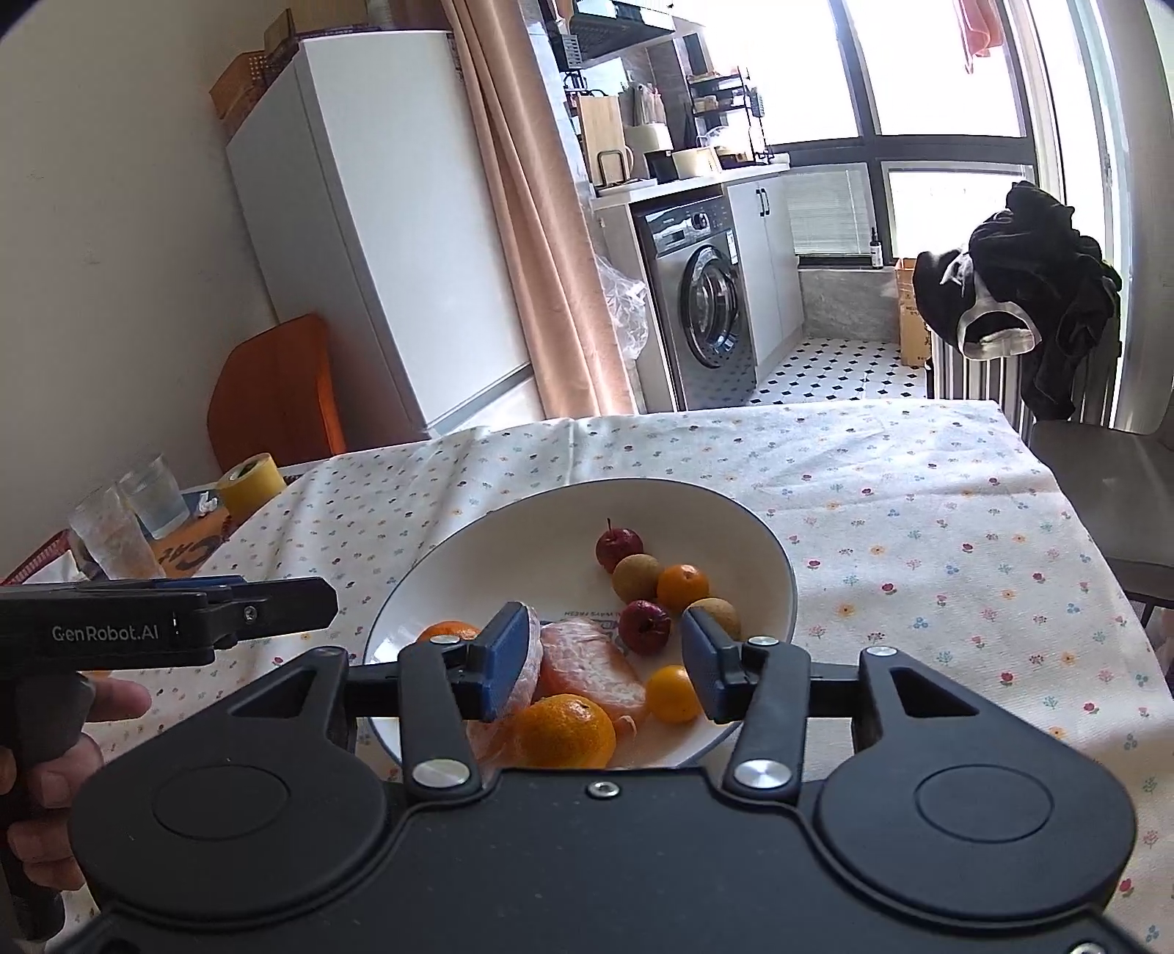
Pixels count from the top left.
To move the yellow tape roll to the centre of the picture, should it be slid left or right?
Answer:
right
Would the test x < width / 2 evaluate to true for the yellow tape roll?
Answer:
yes
